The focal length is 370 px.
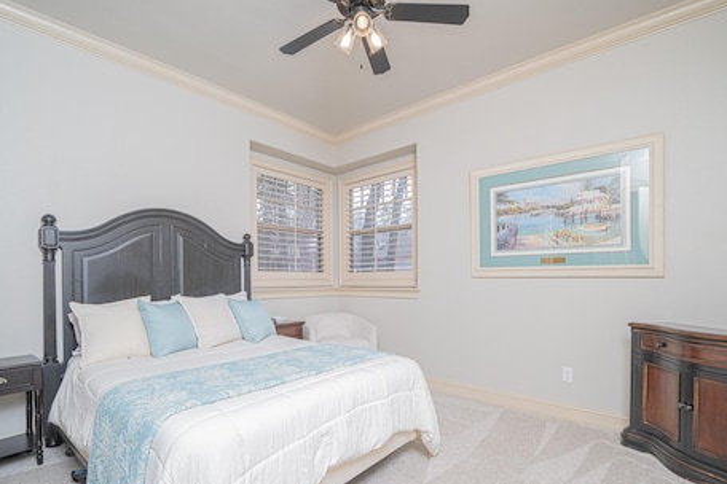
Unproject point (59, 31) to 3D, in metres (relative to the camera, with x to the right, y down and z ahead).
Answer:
(-2.16, -1.48, 2.82)

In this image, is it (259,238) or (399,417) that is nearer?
(399,417)

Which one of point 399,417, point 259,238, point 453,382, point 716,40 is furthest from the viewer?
point 259,238

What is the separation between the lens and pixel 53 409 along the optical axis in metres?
2.38

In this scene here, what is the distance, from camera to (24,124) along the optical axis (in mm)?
2651

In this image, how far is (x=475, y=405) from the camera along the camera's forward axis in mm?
3218

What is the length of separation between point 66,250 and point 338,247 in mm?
2935

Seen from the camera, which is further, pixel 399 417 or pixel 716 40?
pixel 716 40

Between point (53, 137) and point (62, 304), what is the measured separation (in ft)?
3.95

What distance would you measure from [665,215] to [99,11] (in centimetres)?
416

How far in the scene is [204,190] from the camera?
142 inches

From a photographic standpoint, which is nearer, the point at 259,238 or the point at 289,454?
the point at 289,454

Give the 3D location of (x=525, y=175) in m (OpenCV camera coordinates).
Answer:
(1.42, -0.56, 3.25)

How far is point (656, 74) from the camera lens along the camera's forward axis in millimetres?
2711

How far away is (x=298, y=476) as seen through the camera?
1510mm

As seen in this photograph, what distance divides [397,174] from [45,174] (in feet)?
10.6

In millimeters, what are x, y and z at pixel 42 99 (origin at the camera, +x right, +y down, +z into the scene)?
(-2260, -984, 2740)

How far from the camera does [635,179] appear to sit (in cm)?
271

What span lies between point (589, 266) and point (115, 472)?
3215 mm

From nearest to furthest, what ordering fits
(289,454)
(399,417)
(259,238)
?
1. (289,454)
2. (399,417)
3. (259,238)

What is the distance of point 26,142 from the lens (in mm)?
2642

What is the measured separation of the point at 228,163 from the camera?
3812 mm

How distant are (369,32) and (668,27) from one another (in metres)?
2.19
